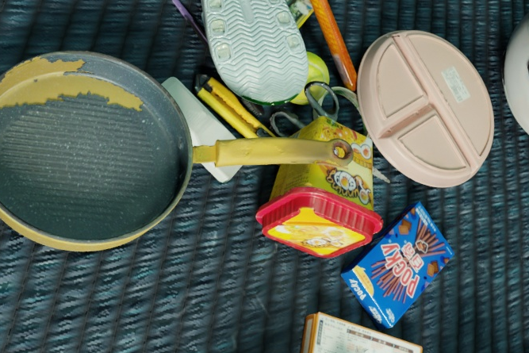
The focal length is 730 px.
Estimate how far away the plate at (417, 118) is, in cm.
98.8
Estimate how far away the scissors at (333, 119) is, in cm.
87.7
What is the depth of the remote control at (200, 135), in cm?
79.5
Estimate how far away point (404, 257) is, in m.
0.886
